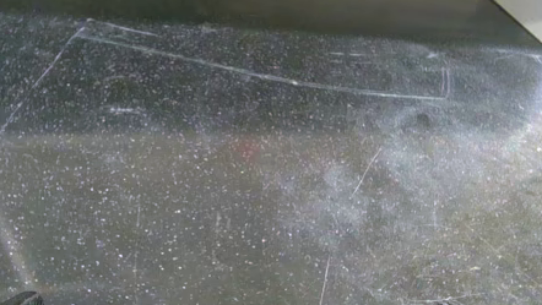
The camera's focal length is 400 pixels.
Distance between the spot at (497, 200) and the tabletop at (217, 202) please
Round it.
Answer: about 7 inches
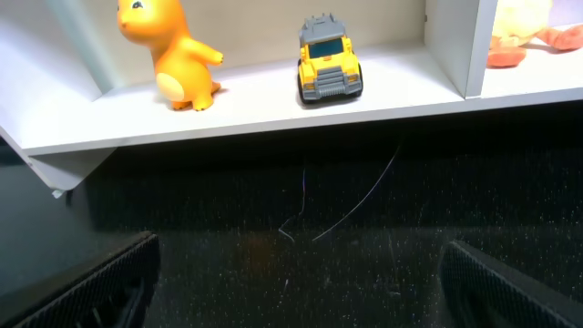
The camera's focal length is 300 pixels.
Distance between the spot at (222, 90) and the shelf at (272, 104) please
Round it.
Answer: about 4 inches
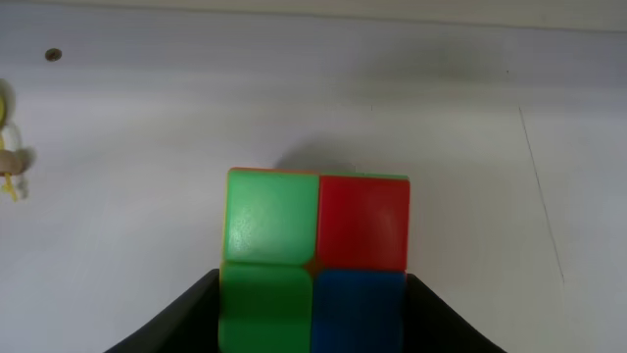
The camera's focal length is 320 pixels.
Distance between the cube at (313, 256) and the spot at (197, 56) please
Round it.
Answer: about 6 inches
